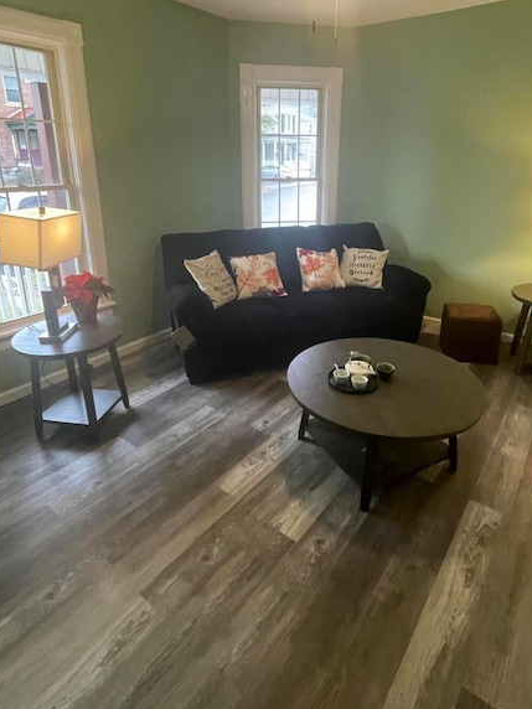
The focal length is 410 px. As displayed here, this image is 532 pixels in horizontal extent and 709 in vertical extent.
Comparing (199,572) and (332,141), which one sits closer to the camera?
(199,572)

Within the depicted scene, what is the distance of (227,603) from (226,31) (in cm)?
405

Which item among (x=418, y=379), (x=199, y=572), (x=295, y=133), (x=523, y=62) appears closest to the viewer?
(x=199, y=572)

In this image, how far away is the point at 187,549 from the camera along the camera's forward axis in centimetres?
185

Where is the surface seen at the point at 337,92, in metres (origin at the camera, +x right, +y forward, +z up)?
(0.67, 3.54, 2.45)

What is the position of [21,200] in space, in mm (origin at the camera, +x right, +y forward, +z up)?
(-1568, 2565, 1008)

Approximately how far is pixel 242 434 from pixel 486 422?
4.86 feet

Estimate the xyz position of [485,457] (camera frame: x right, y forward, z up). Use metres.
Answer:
(1.18, 2.30, -0.53)

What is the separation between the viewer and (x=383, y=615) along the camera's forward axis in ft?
5.27

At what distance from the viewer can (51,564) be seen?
70.8 inches

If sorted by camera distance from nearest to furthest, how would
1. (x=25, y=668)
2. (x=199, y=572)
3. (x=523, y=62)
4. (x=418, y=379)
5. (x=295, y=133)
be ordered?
(x=25, y=668), (x=199, y=572), (x=418, y=379), (x=523, y=62), (x=295, y=133)

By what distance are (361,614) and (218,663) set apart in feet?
1.68

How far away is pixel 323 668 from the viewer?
4.81 ft

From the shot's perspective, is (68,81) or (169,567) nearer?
(169,567)

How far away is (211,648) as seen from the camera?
1522 millimetres

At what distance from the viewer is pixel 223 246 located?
3.42 meters

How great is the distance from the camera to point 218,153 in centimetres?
357

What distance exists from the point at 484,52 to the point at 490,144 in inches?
27.1

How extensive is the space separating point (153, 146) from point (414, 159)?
89.3 inches

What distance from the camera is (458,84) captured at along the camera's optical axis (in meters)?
3.09

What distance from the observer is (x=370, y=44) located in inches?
131

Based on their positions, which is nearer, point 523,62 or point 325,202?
point 523,62

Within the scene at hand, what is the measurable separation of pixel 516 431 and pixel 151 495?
6.76 ft
